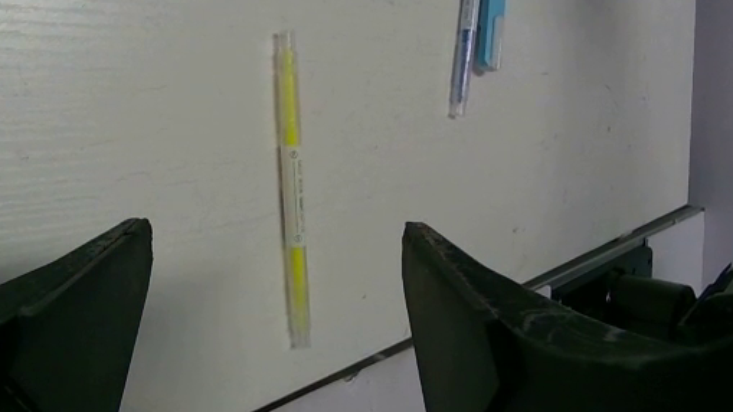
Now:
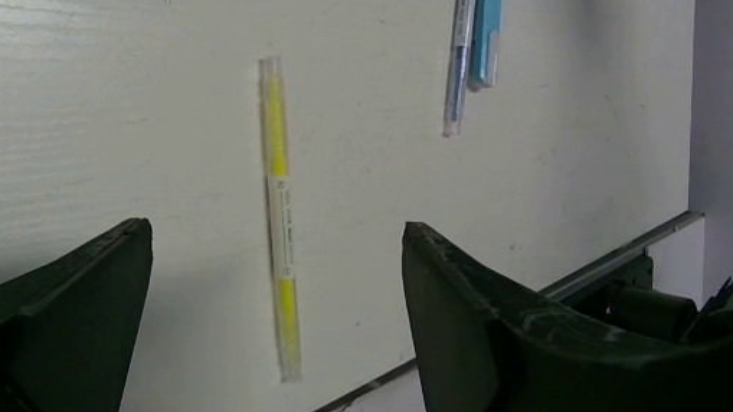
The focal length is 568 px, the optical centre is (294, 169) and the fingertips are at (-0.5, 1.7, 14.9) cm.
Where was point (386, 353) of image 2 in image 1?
[392, 325]
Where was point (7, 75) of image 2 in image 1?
[39, 37]
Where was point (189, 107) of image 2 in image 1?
[206, 76]
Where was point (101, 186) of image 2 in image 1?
[122, 148]
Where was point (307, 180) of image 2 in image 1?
[318, 152]
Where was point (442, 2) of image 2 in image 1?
out of view
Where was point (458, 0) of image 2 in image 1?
out of view
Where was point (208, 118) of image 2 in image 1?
[224, 88]
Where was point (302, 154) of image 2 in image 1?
[314, 126]
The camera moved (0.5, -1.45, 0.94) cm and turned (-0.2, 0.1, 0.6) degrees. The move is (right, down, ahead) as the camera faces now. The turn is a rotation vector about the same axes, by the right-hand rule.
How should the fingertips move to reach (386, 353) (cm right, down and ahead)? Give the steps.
Same point in image 1: (392, 325)
Lens distortion: small
Corrected for the turn = (392, 325) rotated by (0.2, -0.1, -0.6) degrees = (393, 322)
Parallax in y = 322 - 353 = -31 px
Pixels from centre = 322 - 169 = 153 px
Depth = (focal length × move down - pixels from centre × move ahead) / parallax = (568 × (-1.45) - 153 × 0.94) / (-31) = (-823.6 - 143.82) / (-31) = -967.42 / (-31) = 31.2 cm
Right of the camera = (x - centre x) × depth / focal length = (386 - 294) × 31.2 / 568 = 5.1 cm
Down from the camera = (y - centre y) × depth / focal length = (353 - 169) × 31.2 / 568 = 10.1 cm
Offset = (right, down, depth) - fingertips = (5.1, 10.1, 31.2) - (-0.5, 1.7, 14.9) = (5.6, 8.4, 16.3) cm
Between the fingers? no
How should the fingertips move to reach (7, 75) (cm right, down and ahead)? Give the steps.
Same point in image 1: (39, 37)
Lens distortion: small
Corrected for the turn = (39, 37) rotated by (0.2, -0.1, -0.6) degrees = (36, 37)
Parallax in y = 37 - 75 = -38 px
Pixels from centre = 37 - 169 = -132 px
Depth = (focal length × move down - pixels from centre × move ahead) / parallax = (568 × (-1.45) - (-132) × 0.94) / (-38) = (-823.6 - (-124.08)) / (-38) = -699.52 / (-38) = 18.4 cm
Right of the camera = (x - centre x) × depth / focal length = (7 - 294) × 18.4 / 568 = -9.3 cm
Down from the camera = (y - centre y) × depth / focal length = (75 - 169) × 18.4 / 568 = -3.0 cm
Offset = (right, down, depth) - fingertips = (-9.3, -3.0, 18.4) - (-0.5, 1.7, 14.9) = (-8.8, -4.7, 3.5) cm
Between the fingers? no
